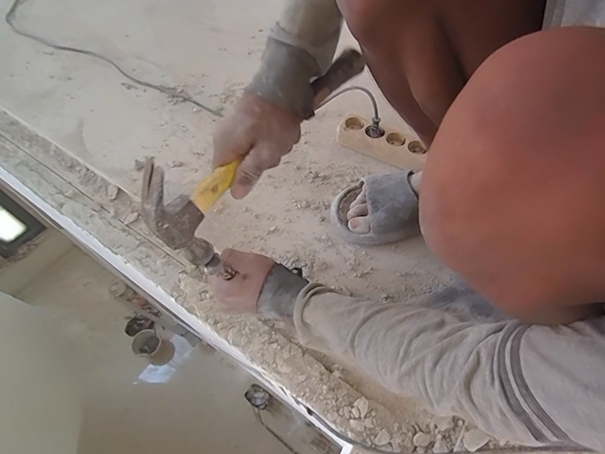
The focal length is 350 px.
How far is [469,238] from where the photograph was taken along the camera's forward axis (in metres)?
0.16

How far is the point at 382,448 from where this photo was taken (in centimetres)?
45.1

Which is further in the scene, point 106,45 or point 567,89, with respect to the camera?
point 106,45

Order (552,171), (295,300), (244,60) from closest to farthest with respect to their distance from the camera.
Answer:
(552,171), (295,300), (244,60)

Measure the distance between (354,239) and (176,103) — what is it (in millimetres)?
540

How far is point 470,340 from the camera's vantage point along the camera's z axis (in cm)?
29.0

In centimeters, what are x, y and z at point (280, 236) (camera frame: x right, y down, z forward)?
(-3.7, 1.5, 60.3)

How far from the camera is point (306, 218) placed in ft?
2.03

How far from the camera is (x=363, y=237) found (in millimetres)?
569

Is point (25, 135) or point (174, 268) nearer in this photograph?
point (174, 268)

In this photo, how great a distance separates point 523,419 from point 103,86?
99.6 centimetres

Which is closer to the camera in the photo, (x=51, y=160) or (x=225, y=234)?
(x=225, y=234)

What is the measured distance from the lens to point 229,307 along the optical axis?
438 mm

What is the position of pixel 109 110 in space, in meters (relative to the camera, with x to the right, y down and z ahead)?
(-0.433, -0.265, 0.813)

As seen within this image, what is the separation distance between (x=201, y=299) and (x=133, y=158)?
0.34m

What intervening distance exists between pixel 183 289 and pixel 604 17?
59.4 centimetres

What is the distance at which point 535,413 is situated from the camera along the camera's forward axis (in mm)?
234

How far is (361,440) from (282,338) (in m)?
0.17

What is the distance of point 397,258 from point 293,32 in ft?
1.23

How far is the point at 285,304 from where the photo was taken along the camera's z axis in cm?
42.9

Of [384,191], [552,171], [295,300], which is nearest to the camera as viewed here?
[552,171]

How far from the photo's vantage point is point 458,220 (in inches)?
6.17

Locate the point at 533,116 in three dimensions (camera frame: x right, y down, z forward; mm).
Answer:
(88, -42, 128)
